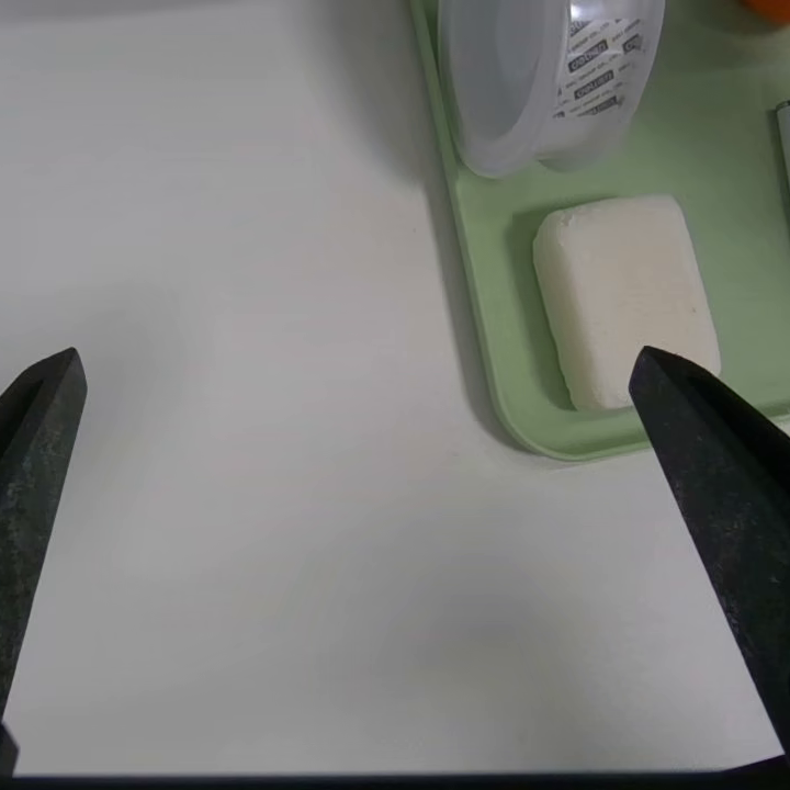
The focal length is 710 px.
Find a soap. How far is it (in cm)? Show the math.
Location: (611, 254)
Opposite edges: (548, 320), (701, 279)
Span in the image = √((701 − 548)² + (320 − 279)²) = 158 px
Physical span ≈ 6.3 cm
Distance = focal length × physical span / span in the image = 710 × 6.3 / 158 = 28.3 cm
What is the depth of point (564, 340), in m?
0.295
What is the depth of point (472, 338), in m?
0.308
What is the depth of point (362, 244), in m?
0.307
